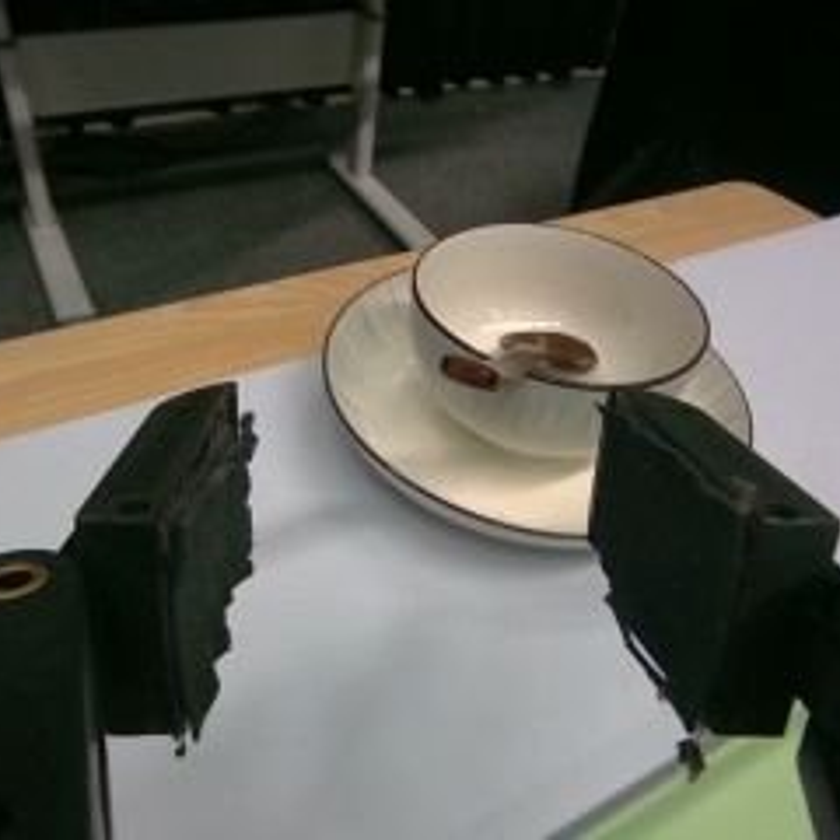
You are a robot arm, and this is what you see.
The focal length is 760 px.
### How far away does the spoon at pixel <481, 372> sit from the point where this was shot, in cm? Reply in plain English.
The camera sees the spoon at pixel <481, 372> at a depth of 26.1 centimeters.

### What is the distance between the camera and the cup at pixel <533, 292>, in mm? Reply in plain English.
The cup at pixel <533, 292> sits 337 millimeters from the camera.

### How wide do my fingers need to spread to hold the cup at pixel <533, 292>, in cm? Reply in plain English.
The estimated width of the cup at pixel <533, 292> is 10.9 centimeters.

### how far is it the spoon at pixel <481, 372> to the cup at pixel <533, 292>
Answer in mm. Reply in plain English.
The real-world distance between the spoon at pixel <481, 372> and the cup at pixel <533, 292> is approximately 94 millimeters.

